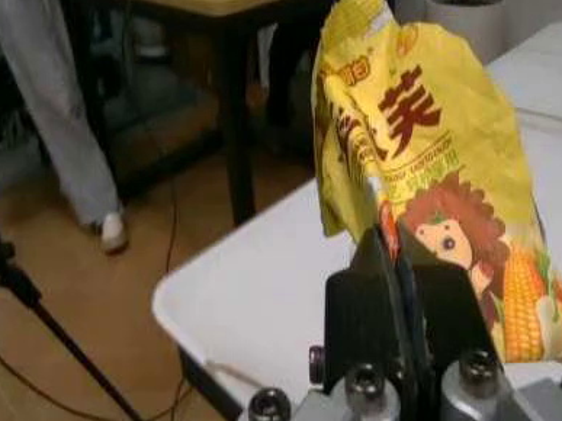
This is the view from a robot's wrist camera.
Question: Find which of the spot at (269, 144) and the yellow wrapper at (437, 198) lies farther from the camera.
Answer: The spot at (269, 144)

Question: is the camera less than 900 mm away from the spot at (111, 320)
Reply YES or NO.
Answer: NO

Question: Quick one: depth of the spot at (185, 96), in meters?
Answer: 3.10 m

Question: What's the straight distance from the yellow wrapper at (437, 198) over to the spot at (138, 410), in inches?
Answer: 53 in

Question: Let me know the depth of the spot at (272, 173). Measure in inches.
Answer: 90 in

